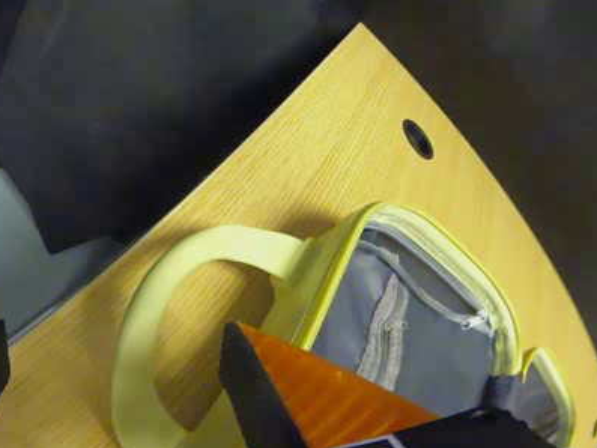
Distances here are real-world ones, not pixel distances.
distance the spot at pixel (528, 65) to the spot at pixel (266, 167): 0.451m
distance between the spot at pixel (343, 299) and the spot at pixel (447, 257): 0.112m
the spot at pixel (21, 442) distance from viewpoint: 0.157m
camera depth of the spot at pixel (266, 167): 0.354m
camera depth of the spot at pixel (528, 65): 0.577m
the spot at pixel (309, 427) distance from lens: 0.102m
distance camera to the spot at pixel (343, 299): 0.302m
